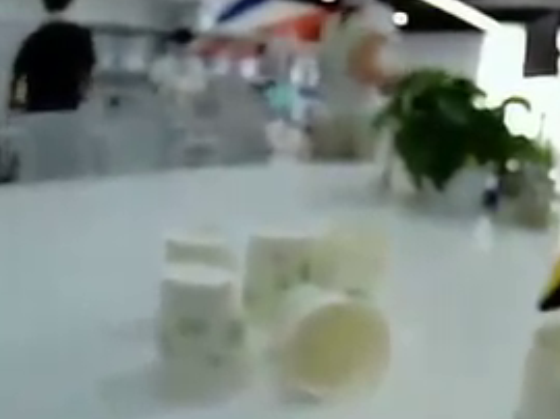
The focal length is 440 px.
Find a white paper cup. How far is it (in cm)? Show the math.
Pixel: (334, 339)
Endpoints: (279, 332), (388, 358)
Size in pixels = √((388 - 279)² + (358 - 332)²) = 112 px
Physical size ≈ 8.0 cm
Distance = focal length × physical size / size in pixels = 440 × 8.0 / 112 = 31.4 cm
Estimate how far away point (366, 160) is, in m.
1.650
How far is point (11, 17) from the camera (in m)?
3.224
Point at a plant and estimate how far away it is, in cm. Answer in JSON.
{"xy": [444, 129], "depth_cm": 85.0}
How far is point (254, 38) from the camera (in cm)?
501.2
